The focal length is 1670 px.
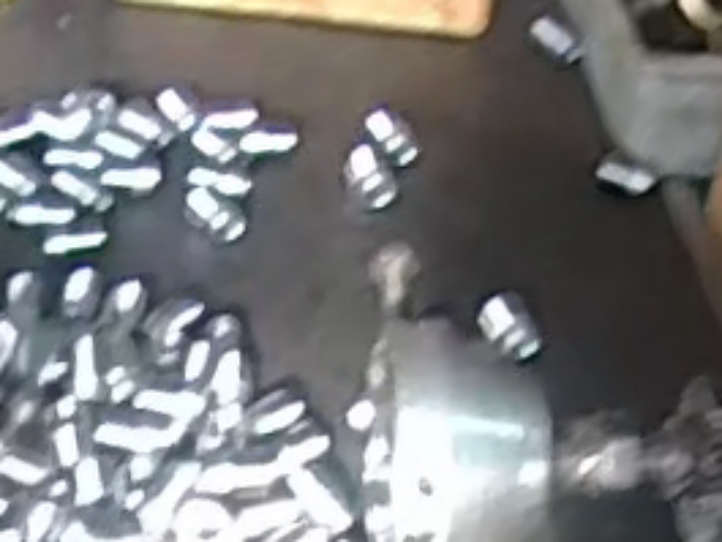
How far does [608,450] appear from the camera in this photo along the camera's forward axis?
0.33 meters

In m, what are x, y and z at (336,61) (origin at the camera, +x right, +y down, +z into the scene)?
(-0.011, -0.089, 0.712)

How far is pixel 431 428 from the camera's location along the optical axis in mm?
313

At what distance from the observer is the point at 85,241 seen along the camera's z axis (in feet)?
1.92

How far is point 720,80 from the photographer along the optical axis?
0.61 m

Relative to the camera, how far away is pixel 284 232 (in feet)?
2.05

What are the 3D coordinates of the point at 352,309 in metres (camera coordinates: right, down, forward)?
(-0.003, 0.014, 0.597)

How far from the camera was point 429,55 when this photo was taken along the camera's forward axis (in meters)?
0.72

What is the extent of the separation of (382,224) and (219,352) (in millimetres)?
109

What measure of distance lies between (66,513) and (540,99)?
1.025 feet

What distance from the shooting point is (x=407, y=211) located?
0.63 metres

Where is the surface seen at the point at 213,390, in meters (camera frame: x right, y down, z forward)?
(-0.048, 0.039, 0.536)

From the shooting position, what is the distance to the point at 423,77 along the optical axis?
71.1 cm

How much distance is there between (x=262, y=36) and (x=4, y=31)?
0.11 m

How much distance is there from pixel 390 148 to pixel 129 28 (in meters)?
0.13

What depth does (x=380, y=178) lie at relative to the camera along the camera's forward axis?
0.64 metres
